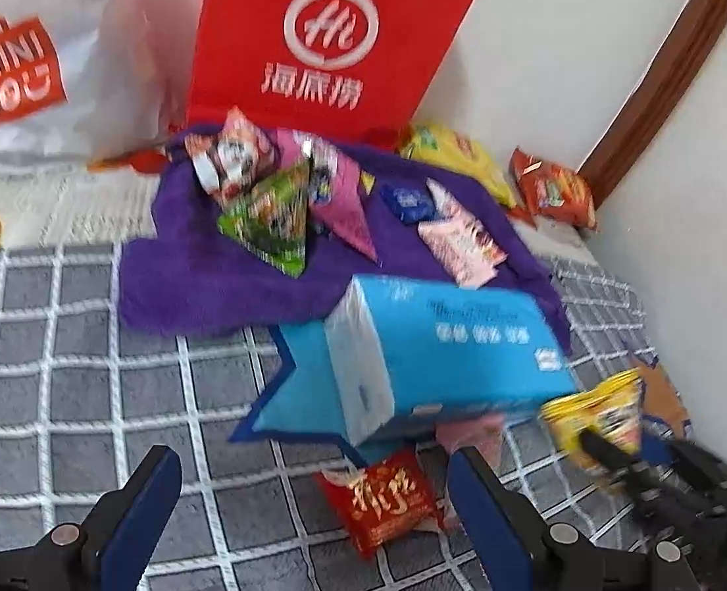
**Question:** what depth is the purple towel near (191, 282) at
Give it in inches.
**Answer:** 8.3

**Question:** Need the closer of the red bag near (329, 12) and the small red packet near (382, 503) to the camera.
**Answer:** small red packet

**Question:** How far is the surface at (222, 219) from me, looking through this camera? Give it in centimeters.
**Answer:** 28.4

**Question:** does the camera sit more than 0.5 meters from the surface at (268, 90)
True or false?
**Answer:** false

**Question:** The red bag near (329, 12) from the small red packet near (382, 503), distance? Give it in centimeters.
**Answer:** 37.0

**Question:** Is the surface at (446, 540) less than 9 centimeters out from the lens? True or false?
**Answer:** false

